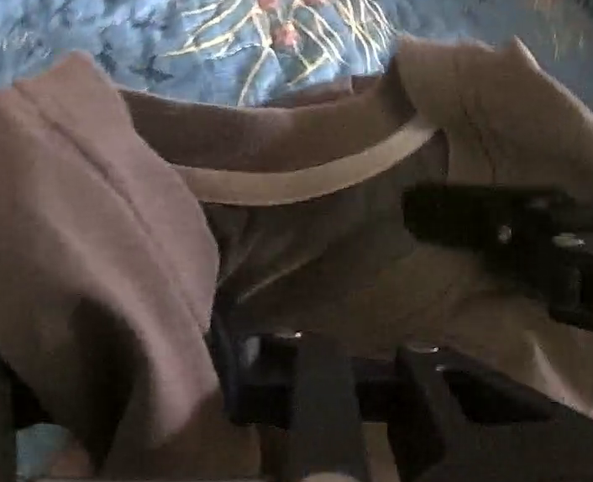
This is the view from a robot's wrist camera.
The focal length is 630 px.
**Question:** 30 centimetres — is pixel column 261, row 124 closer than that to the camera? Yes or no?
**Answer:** yes

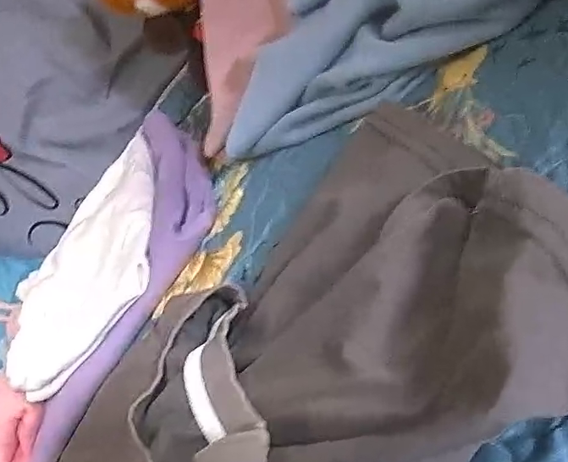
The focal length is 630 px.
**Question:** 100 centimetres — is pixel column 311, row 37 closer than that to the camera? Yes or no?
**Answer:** yes

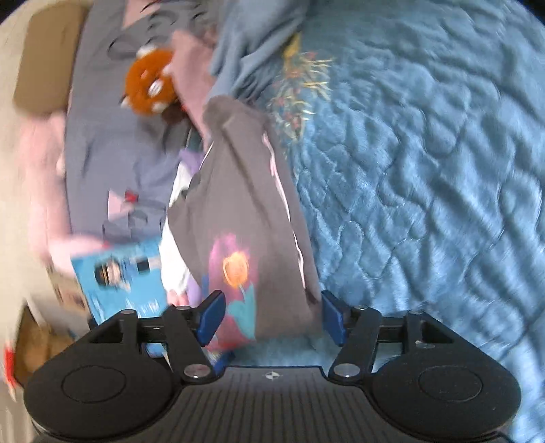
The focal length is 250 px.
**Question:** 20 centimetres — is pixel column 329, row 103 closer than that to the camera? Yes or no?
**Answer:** yes

